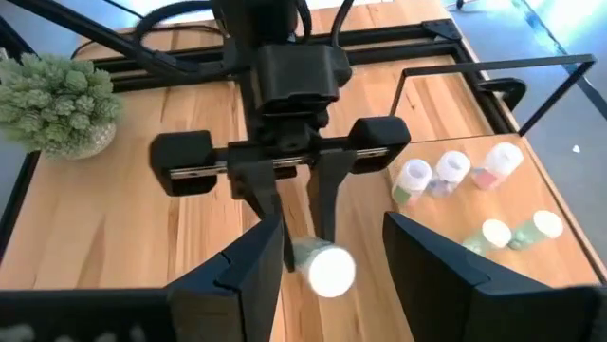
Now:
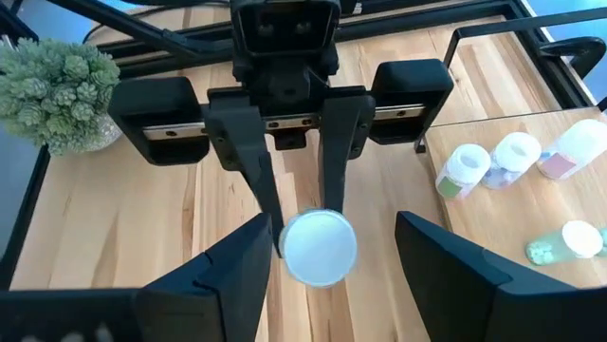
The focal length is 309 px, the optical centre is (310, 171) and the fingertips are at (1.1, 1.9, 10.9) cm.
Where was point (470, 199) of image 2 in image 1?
[419, 205]
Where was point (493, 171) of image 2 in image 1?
[437, 182]
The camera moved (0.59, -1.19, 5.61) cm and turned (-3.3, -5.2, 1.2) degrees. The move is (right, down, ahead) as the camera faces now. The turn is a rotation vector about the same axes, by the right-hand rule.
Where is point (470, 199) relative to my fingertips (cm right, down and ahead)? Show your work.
In image 1: (419, 205)
Lens distortion: small, but the point shifts too little to triangulate reliably
Estimated depth ≈ 31.6 cm
Right of the camera ≈ 16.6 cm
Down from the camera ≈ 3.0 cm
Offset = (right, down, depth) − fingertips = (16.6, 3.0, 31.6) − (1.1, 1.9, 10.9) = (15.5, 1.1, 20.7) cm
Between the fingers? no
